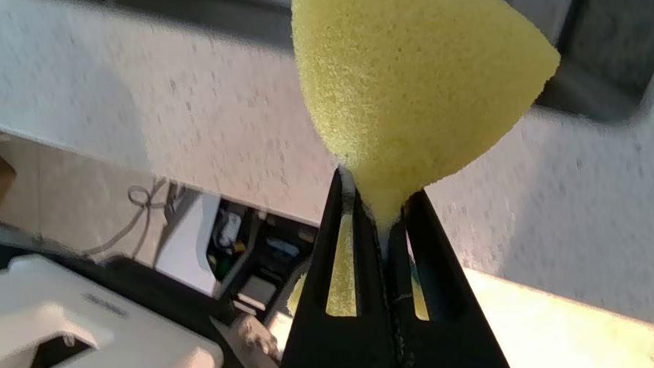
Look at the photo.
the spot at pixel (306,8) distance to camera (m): 0.112
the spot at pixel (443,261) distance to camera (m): 0.097
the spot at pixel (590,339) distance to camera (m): 1.181
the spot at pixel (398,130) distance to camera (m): 0.106
